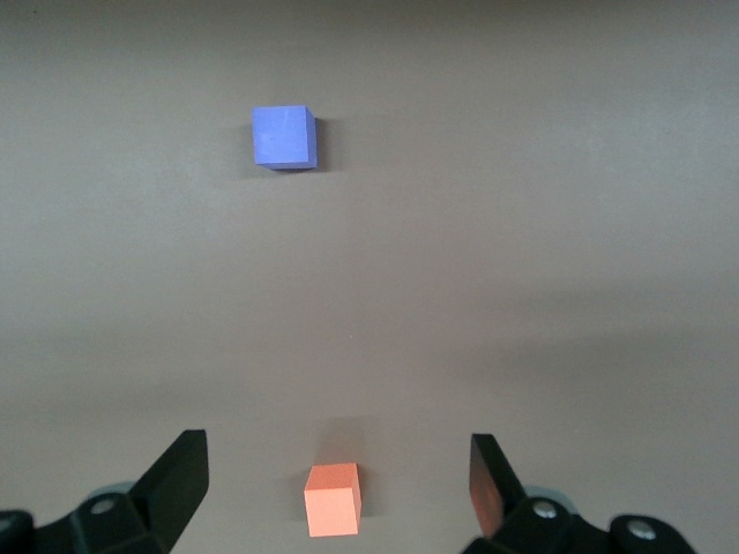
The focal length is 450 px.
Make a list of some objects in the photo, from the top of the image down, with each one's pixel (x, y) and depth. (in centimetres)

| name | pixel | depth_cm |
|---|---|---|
| blue cube | [284, 136] | 48.3 |
| orange cube | [331, 493] | 54.3 |

